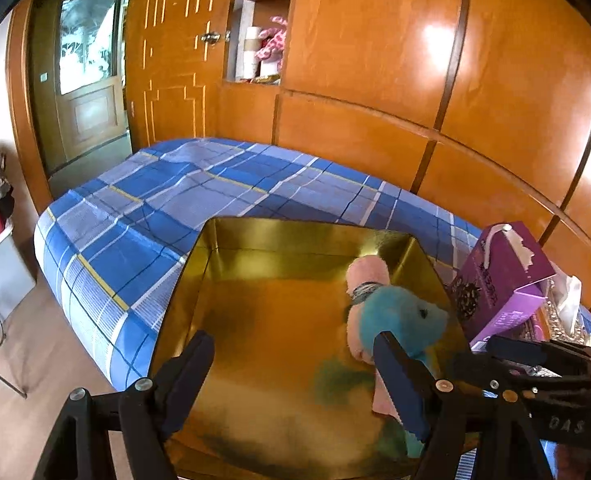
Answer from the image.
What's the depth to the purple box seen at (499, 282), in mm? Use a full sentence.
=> The purple box seen at (499, 282) sits 188 mm from the camera.
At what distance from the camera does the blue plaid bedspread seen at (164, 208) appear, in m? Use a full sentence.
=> The blue plaid bedspread seen at (164, 208) is at a depth of 0.385 m.
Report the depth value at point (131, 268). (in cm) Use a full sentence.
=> From where the picture was taken, point (131, 268) is about 27.8 cm away.
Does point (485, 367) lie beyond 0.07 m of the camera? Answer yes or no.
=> Yes
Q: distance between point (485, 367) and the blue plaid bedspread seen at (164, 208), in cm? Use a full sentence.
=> Going straight from point (485, 367) to the blue plaid bedspread seen at (164, 208) covers 45.7 cm.
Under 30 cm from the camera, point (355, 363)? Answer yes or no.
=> Yes
